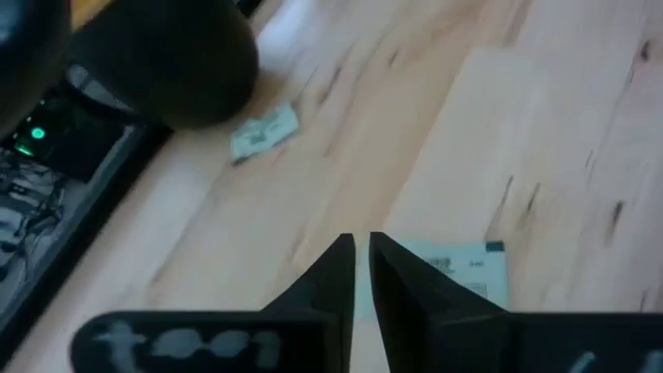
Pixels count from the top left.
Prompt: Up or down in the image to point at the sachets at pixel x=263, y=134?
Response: up

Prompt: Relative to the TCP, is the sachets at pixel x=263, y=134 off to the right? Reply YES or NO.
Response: NO

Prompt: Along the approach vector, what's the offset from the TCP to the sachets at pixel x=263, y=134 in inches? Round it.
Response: 5 in

